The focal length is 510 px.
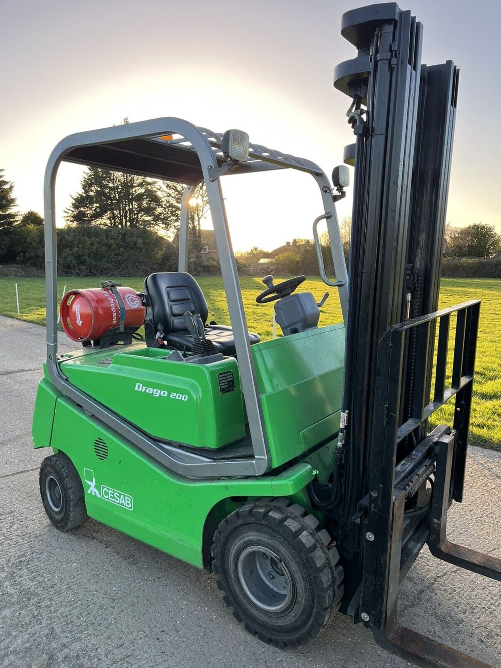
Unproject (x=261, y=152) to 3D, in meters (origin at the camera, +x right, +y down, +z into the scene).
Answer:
(0.06, -1.02, 2.86)

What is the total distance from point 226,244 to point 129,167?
5.38ft

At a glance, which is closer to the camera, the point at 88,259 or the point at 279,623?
the point at 279,623

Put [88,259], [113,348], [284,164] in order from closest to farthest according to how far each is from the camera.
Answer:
[284,164] → [113,348] → [88,259]

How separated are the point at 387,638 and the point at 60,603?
5.83ft

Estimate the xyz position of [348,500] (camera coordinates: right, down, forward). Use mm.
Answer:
(500, 848, 2613)

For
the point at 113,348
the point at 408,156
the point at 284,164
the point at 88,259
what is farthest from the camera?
the point at 88,259

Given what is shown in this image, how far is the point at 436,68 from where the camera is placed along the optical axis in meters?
2.59

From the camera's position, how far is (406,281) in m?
2.70

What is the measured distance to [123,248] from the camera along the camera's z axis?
93.7ft

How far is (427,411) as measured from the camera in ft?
8.48

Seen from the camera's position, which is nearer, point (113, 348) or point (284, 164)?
point (284, 164)

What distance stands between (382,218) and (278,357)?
0.87m

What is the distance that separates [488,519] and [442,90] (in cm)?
300

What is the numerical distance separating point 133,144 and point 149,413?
1.62m

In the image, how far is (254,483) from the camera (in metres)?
2.51

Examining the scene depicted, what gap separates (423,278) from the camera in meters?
2.85

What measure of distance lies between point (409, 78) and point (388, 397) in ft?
4.76

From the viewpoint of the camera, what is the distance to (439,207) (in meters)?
2.76

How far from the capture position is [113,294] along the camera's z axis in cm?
383

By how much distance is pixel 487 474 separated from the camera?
4602 mm

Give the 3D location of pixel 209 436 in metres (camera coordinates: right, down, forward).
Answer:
(-0.22, 0.55, 2.74)
